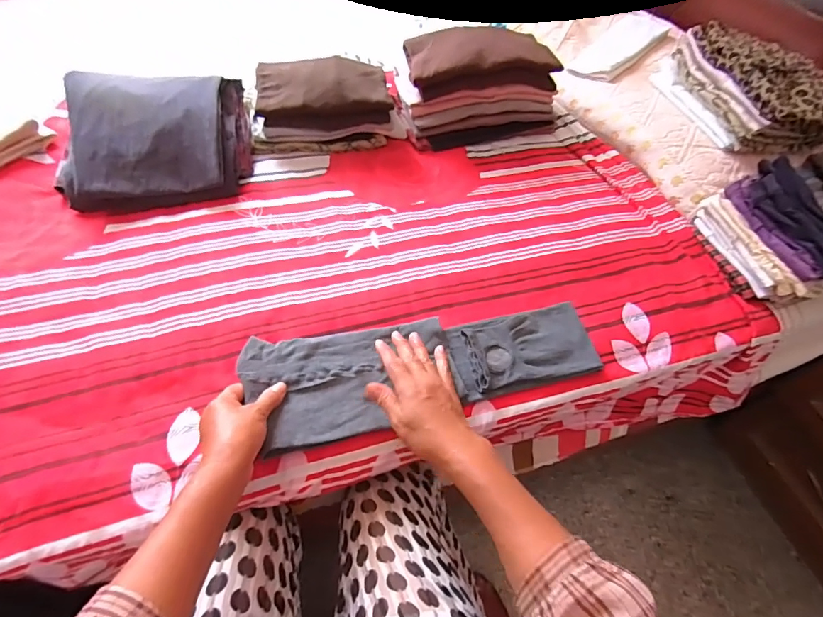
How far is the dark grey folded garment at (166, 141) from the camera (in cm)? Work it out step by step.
Endpoints: (61, 164), (252, 163)
Physical span ≈ 30.6 cm
Apparent span = √((252 - 61)² + (164 - 163)²) = 191 px
Focal length ≈ 440 px
Distance from the camera = focal length · physical span / apparent span = 440 · 30.6 / 191 = 70.5 cm
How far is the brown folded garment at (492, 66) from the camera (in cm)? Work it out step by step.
Endpoints: (409, 76), (561, 64)
Physical span ≈ 28.2 cm
Apparent span = √((561 - 409)² + (76 - 64)²) = 152 px
Distance from the camera = focal length · physical span / apparent span = 440 · 28.2 / 152 = 81.6 cm
